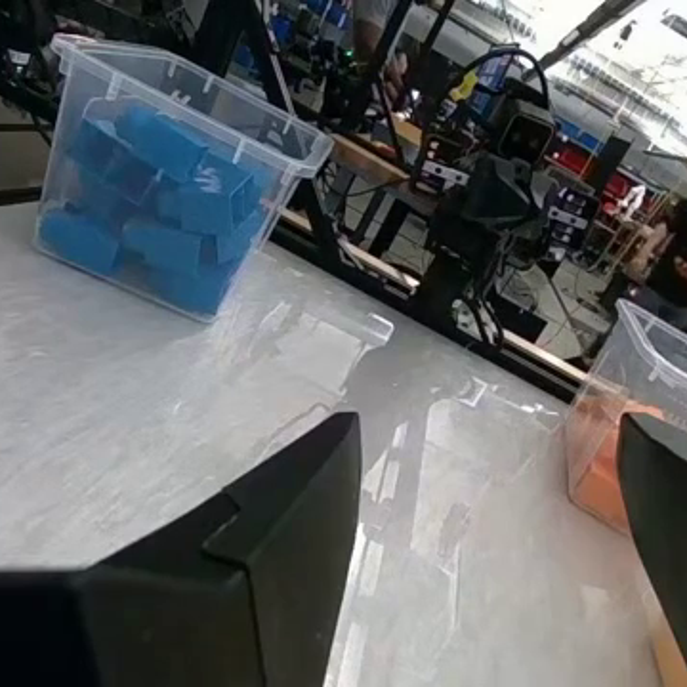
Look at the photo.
With respect to the gripper tips, the lateral displacement of the small blue block at pixel (193, 294) is 18.3 cm left.
Relative to the camera, the small blue block at pixel (193, 294) sits at a depth of 45.6 cm.
